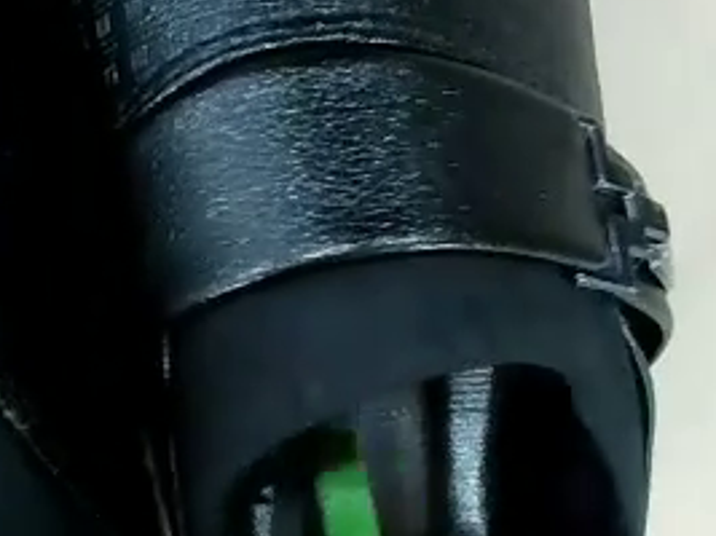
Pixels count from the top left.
**Question:** depth from camera for pixel <602, 296>
**Answer:** The depth is 11.0 cm.

**Question:** Looking at this photo, what's the depth of pixel <186, 12>?
**Answer:** About 10.4 cm from the camera.

**Question:** How far from the camera would you say pixel <572, 322> is?
**Answer:** Estimated at 10.6 cm.

**Question:** What's the camera's distance to pixel <454, 89>?
**Answer:** Estimated at 10.6 cm.

**Question:** How much distance separates the camera from pixel <248, 159>?
**Answer:** Pixel <248, 159> sits about 10.0 cm away.

**Question:** At what distance from the camera does pixel <580, 411> appear?
**Answer:** It's roughly 10.9 cm from the lens.

